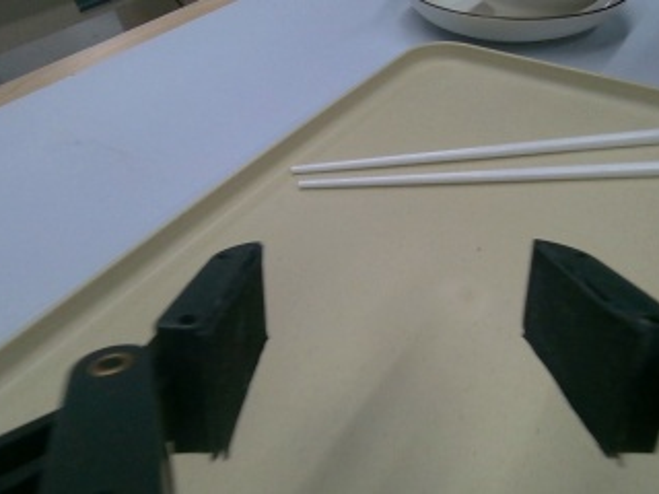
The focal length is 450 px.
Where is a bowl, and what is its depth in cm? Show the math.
Pixel: (503, 29)
Edges: (431, 21), (602, 21)
Apparent span = 602 - 431 = 171 px
True span ~ 11.9 cm
Depth = focal length * true span / apparent span = 450 * 11.9 / 171 = 31.3 cm
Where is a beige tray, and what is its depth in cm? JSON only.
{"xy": [406, 402], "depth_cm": 15.7}
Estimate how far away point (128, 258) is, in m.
0.201
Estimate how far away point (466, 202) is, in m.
0.223
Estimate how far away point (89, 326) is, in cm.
18.8
